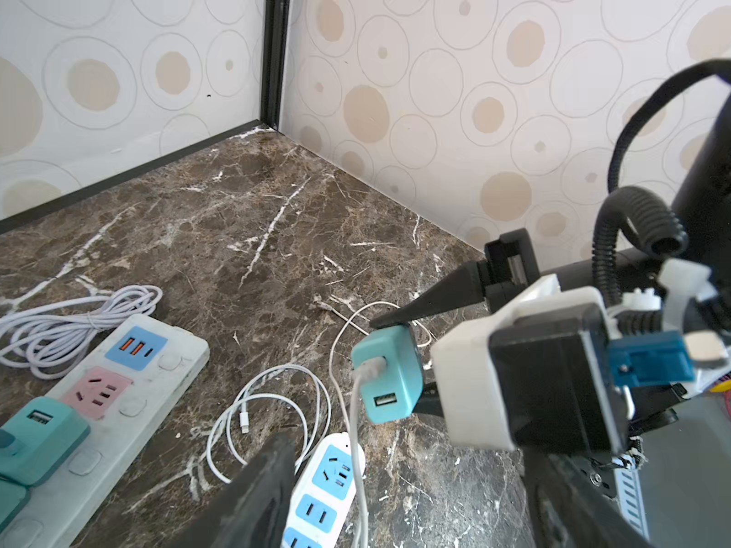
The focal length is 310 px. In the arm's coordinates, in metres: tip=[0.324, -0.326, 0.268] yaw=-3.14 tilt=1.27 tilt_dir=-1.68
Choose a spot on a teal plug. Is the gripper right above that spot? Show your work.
Teal plug: at (388, 375)
Going straight down, the gripper lands at: (308, 543)
Error right in the picture ~ 0.006 m
Error up in the picture ~ 0.046 m
Picture right, in the arm's axes = (cos(yaw), sin(yaw)) = (cos(-3.14), sin(-3.14)) = (-1.000, -0.002)
Picture up, in the arm's axes = (-sin(yaw), cos(yaw)) = (0.002, -1.000)
Move = error right * picture right + error up * picture up = 0.006 * (-1.000, -0.002) + 0.046 * (0.002, -1.000) = (-0.006, -0.046) m
New position = tip + move = (0.324, -0.326) + (-0.006, -0.046) = (0.318, -0.372) m
Distance to move = sqrt((-0.006)**2 + (-0.046)**2) = 0.046 m
Lined up (within 0.02 m)? 0.046 >= 0.02, so no
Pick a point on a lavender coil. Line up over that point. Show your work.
Lavender coil: at (67, 323)
Going straight down, the gripper lands at: (308, 543)
Error right in the picture ~ -0.261 m
Error up in the picture ~ 0.144 m
Picture right, in the arm's axes = (cos(yaw), sin(yaw)) = (cos(-3.14), sin(-3.14)) = (-1.000, -0.002)
Picture up, in the arm's axes = (-sin(yaw), cos(yaw)) = (0.002, -1.000)
Move = error right * picture right + error up * picture up = -0.261 * (-1.000, -0.002) + 0.144 * (0.002, -1.000) = (0.261, -0.143) m
New position = tip + move = (0.324, -0.326) + (0.261, -0.143) = (0.585, -0.469) m
Distance to move = sqrt(0.261**2 + (-0.143)**2) = 0.298 m
Lined up to begin with (within 0.02 m)? 0.298 >= 0.02, so no
